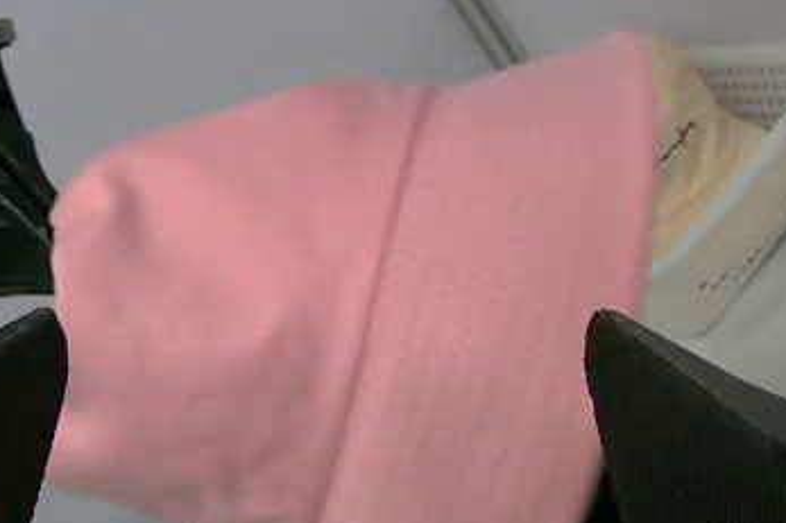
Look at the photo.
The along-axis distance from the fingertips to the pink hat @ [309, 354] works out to 4.2 centimetres.
